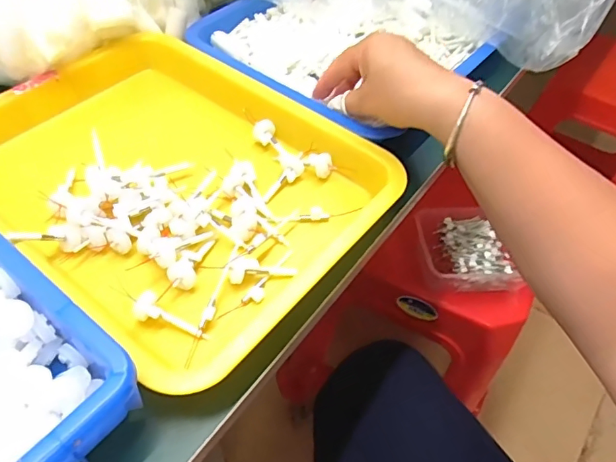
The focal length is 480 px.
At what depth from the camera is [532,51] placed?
1.708 ft

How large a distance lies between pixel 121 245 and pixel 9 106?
7.28 inches

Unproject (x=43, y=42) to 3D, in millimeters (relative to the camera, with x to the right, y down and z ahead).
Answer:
(-232, -165, 423)

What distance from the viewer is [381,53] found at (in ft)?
1.267

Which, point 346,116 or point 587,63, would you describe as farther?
point 587,63

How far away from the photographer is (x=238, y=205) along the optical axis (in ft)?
1.244

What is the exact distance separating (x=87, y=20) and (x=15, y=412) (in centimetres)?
35.7

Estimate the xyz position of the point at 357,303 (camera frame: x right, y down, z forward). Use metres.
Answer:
(0.075, 0.111, 0.734)

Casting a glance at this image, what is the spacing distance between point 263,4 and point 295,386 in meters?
0.719

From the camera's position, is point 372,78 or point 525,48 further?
point 525,48

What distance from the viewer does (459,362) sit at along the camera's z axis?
70.2 cm

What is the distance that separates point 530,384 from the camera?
95.8cm

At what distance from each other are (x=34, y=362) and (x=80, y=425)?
7.7cm

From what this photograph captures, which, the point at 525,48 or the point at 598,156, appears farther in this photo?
the point at 598,156

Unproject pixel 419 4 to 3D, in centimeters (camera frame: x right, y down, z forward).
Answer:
(12.2, -24.8, 55.3)

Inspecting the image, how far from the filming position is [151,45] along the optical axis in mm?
477

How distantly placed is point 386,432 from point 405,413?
31 millimetres

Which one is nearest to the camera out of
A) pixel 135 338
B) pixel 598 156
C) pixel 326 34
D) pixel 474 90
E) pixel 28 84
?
pixel 135 338

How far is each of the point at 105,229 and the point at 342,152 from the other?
0.659ft

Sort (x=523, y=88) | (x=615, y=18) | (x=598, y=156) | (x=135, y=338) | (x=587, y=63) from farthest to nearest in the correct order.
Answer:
1. (x=615, y=18)
2. (x=598, y=156)
3. (x=523, y=88)
4. (x=587, y=63)
5. (x=135, y=338)

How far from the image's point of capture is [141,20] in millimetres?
490

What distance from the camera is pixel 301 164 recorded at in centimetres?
41.3

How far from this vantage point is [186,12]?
52.8cm
